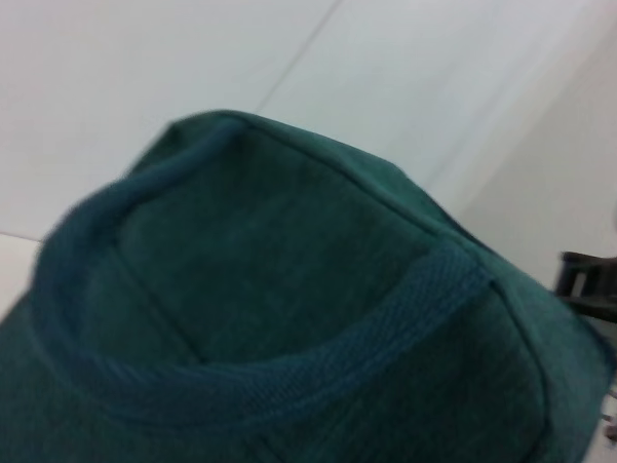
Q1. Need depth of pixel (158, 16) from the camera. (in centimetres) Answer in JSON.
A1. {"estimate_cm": 46.1}

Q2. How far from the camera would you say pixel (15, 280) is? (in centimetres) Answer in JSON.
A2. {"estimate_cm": 42.8}

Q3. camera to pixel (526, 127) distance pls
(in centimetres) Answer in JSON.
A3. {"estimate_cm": 154.4}

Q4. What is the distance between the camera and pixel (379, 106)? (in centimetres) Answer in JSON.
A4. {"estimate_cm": 82.6}

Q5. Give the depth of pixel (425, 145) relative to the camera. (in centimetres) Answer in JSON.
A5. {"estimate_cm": 105.7}

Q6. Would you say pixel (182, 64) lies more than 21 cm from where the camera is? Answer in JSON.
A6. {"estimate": true}

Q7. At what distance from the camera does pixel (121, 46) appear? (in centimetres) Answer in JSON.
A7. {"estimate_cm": 45.3}

